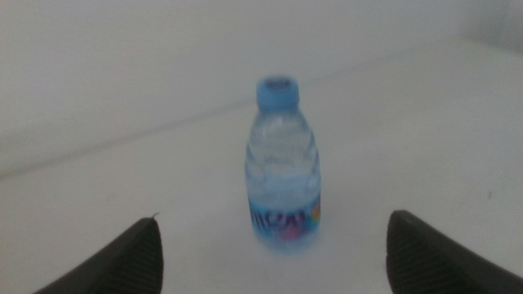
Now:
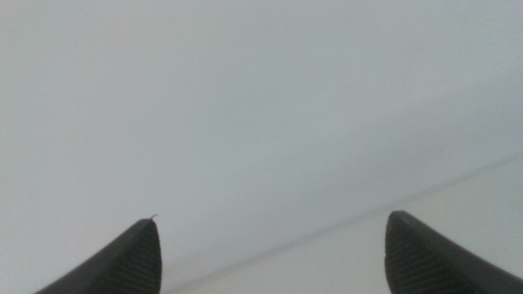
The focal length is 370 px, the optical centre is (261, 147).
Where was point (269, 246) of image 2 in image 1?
[137, 136]
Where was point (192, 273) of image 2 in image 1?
[38, 163]
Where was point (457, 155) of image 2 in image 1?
[333, 49]
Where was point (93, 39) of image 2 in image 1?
out of view
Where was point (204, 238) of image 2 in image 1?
[50, 114]
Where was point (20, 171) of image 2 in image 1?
out of view
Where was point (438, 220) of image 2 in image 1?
[314, 106]
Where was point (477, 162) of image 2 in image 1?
[353, 60]
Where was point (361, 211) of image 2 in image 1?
[241, 103]
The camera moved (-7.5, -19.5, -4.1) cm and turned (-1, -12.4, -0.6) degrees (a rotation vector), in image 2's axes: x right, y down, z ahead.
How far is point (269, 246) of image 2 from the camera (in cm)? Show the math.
In image 1: (137, 136)
Lens distortion: small
With the camera's turn undone = (137, 136) rotated by (1, 12.4, 0.6) degrees = (221, 129)
Disparity in y = 129 - 246 = -117 px
Pixels from centre = 129 - 147 = -18 px
Depth = (focal length · move down - pixels from centre · move ahead) / disparity = (370 · (-19.5) - (-18) · (-4.1)) / (-117) = (-7215 - 73.8) / (-117) = -7288.8 / (-117) = 62.3 cm
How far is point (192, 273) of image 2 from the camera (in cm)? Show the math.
In image 1: (38, 163)
Lens distortion: small
With the camera's turn undone = (38, 163) rotated by (1, 12.4, 0.6) degrees = (136, 154)
Disparity in y = 154 - 273 = -119 px
Pixels from centre = 154 - 147 = 7 px
Depth = (focal length · move down - pixels from centre · move ahead) / disparity = (370 · (-19.5) - 7 · (-4.1)) / (-119) = (-7215 - (-28.7)) / (-119) = -7186.3 / (-119) = 60.4 cm
